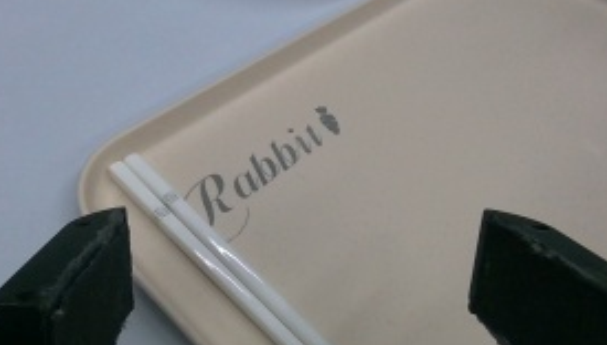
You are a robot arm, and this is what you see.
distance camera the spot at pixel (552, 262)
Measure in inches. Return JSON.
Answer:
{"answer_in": 3.2}
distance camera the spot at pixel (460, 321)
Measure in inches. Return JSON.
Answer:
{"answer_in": 7.5}
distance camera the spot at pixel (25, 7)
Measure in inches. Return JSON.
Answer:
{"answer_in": 11.3}
